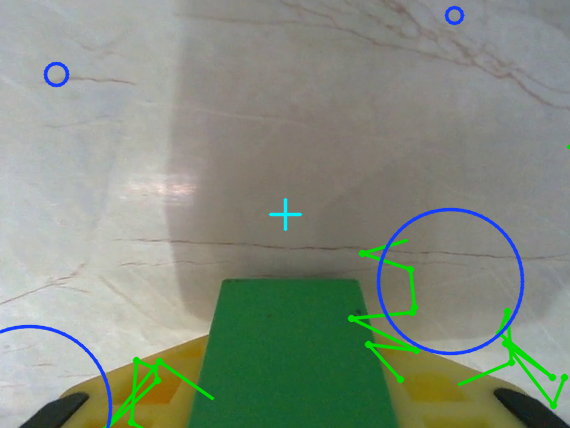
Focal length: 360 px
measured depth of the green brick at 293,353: 69 mm
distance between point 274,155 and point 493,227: 51 mm
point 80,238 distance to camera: 91 mm
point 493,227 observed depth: 80 mm
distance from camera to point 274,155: 77 mm
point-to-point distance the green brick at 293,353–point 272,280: 23 mm
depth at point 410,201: 79 mm
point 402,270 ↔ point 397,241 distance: 8 mm
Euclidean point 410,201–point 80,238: 80 mm
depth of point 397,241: 84 mm
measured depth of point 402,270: 87 mm
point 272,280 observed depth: 89 mm
